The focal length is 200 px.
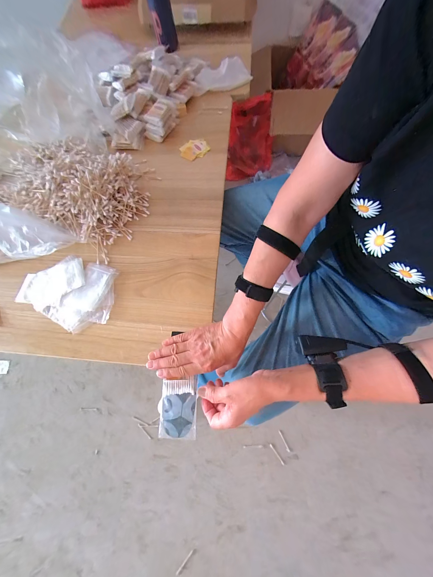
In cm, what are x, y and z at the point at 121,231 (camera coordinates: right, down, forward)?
(-22.6, -13.5, 48.0)

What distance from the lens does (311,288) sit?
1.390 ft

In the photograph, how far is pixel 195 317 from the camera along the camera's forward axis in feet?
1.340

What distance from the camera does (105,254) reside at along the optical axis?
462 millimetres

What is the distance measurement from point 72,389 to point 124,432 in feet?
0.945

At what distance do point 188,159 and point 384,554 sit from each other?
4.404ft

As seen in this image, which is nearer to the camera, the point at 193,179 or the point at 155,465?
the point at 193,179

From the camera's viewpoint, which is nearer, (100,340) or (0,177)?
(100,340)

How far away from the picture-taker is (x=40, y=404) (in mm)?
842

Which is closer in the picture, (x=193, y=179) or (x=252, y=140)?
(x=193, y=179)

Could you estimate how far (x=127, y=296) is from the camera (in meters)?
0.431

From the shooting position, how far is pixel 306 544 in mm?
680

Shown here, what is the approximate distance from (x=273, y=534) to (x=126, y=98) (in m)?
1.423

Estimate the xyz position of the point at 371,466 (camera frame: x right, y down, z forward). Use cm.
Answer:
(53.1, 60.7, 68.9)

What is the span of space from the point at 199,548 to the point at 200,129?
1325 millimetres

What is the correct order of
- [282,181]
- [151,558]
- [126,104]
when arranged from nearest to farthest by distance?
[282,181] → [126,104] → [151,558]

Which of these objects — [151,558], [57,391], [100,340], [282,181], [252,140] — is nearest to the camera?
[100,340]

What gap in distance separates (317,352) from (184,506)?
82.6 centimetres

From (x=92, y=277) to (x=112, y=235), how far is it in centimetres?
10.9

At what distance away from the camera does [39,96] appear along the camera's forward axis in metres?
0.467

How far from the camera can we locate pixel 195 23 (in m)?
0.695

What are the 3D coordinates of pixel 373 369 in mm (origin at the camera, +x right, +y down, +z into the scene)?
(211, 108, 271)

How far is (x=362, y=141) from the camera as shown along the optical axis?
187 millimetres
